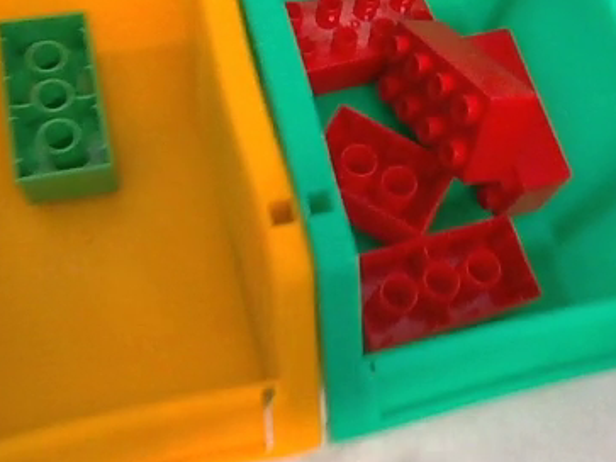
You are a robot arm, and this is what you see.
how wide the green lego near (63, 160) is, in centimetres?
3.0
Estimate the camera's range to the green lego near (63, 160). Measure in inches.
8.7
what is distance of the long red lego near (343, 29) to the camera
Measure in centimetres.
25.1
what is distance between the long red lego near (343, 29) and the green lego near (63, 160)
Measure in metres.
0.113
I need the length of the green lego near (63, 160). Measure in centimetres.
6.5
